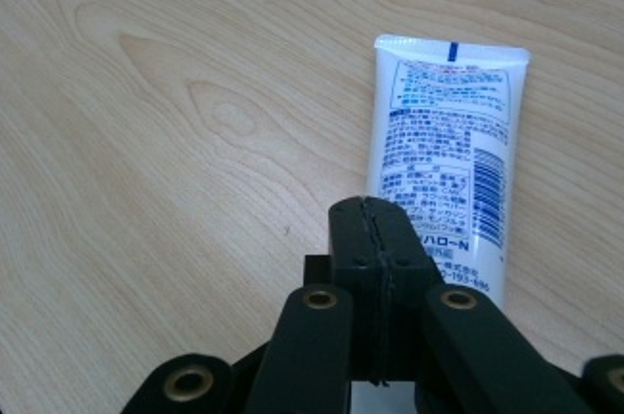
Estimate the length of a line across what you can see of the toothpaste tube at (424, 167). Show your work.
Actual span ≈ 4.3 cm
Edge pixels: (372, 162), (511, 177)
Span in pixels = sqrt((511 - 372)^2 + (177 - 162)^2) = 140 px
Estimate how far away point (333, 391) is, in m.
0.052
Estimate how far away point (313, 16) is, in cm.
20.0
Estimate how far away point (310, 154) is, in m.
0.166
